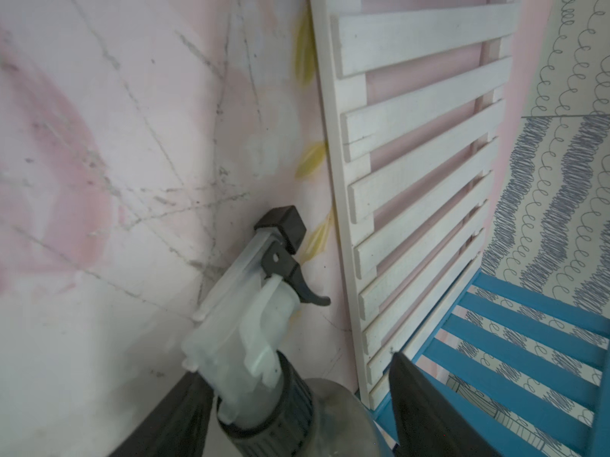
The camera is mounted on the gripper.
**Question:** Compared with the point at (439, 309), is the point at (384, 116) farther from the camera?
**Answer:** nope

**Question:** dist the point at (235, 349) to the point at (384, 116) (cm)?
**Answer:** Estimated: 11.3 cm.

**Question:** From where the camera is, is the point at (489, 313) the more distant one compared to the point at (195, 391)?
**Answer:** yep

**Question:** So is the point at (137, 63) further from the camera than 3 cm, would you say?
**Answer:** yep

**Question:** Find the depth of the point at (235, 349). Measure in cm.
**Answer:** Estimated at 8.0 cm.

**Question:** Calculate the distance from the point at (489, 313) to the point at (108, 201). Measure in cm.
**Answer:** I get 32.4 cm.

